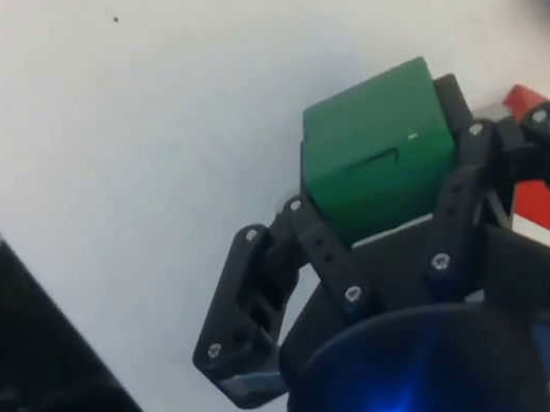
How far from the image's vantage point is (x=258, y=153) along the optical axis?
1.300 ft

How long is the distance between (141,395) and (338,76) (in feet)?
1.072

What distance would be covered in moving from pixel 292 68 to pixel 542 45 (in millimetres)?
133

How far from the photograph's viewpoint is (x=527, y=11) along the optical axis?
0.331 meters

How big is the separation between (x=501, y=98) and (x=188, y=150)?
7.35 inches

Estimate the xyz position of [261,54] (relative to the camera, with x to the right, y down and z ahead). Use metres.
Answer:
(-0.008, -0.085, 0.362)

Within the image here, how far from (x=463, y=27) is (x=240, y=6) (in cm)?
11.9

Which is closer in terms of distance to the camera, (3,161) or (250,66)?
(250,66)

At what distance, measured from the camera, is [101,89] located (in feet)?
1.271

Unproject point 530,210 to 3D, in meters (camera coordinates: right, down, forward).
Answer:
(0.135, 0.003, 0.337)

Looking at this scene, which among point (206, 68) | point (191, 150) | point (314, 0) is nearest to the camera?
point (314, 0)

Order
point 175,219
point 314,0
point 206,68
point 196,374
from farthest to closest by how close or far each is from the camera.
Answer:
point 196,374
point 175,219
point 206,68
point 314,0

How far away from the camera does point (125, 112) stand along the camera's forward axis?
39.3cm

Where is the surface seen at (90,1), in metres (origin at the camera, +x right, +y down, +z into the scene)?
(-0.101, -0.112, 0.359)

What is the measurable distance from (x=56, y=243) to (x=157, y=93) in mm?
147

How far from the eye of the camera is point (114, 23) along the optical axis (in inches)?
14.33

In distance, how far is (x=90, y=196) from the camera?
432 millimetres

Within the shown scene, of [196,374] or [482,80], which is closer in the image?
[482,80]

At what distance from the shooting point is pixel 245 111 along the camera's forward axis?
15.04 inches

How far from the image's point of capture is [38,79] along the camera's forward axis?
38.9 cm

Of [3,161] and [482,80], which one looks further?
[3,161]

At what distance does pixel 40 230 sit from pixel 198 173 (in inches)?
5.08

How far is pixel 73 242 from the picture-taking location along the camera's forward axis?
456 millimetres
